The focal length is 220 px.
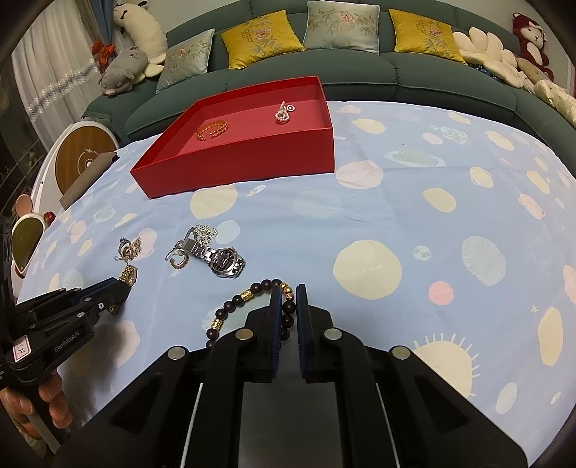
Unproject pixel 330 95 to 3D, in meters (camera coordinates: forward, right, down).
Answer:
(0.736, 0.166, -0.542)

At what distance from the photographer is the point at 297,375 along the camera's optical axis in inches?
4.34

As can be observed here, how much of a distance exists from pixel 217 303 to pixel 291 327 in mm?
56

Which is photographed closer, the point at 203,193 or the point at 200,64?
the point at 203,193

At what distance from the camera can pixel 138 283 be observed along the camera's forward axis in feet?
0.566

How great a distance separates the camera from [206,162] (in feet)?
0.678

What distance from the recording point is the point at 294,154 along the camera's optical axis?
198mm

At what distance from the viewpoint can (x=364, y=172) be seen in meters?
0.206

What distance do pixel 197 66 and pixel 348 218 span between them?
4.489ft

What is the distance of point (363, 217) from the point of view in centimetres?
17.3

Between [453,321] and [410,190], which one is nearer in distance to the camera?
[453,321]

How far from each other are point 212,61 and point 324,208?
1.431 m

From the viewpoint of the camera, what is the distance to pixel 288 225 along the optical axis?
0.182 m

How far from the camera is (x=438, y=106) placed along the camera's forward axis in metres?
0.646

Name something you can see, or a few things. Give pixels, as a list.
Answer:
- dark bead bracelet [237, 301]

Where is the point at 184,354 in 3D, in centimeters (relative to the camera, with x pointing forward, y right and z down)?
(6.5, -3.7, 4.3)

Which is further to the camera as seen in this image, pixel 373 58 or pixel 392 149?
pixel 373 58

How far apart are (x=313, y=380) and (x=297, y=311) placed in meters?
0.039
